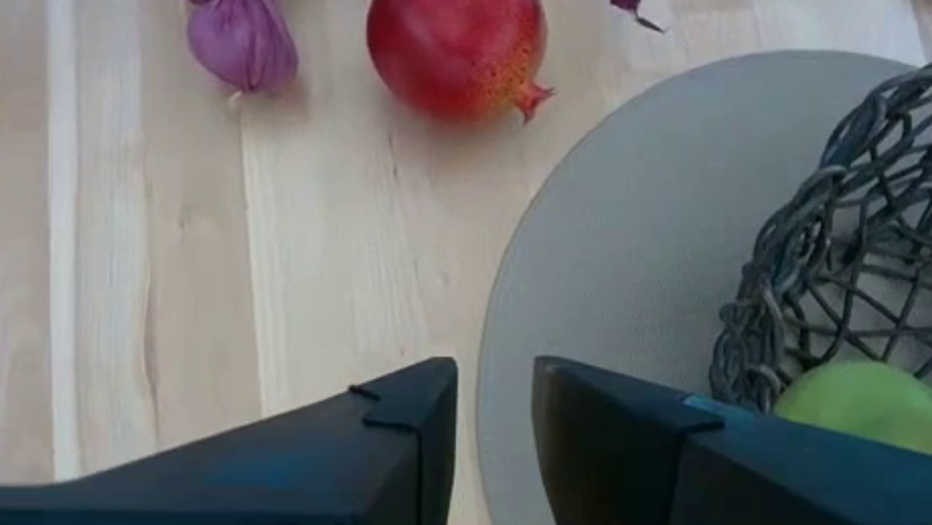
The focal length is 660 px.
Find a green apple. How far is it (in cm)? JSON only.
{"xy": [866, 400], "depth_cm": 25.0}
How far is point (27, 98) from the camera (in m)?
0.327
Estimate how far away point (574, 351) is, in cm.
31.8
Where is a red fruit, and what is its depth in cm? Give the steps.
Position in the image: (456, 13)
Edges: (367, 30), (546, 30)
Size in the image = 546 - 367 = 179 px
True size ≈ 7.9 cm
Distance from the camera = focal length · true size / size in the image = 660 · 7.9 / 179 = 29.1 cm
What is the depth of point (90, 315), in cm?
30.8
